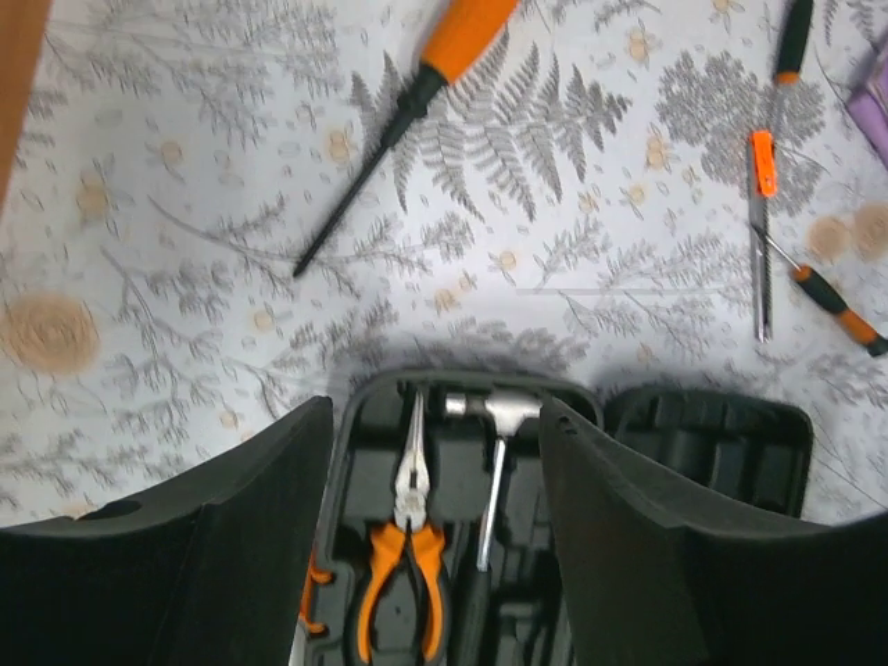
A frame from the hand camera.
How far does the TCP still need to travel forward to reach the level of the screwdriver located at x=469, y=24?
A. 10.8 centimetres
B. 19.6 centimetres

B

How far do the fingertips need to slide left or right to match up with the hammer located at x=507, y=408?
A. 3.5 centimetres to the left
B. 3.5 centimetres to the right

B

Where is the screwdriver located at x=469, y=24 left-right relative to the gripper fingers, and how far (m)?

0.015 metres to the right

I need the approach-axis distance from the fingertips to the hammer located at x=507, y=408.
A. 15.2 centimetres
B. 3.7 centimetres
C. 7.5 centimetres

C

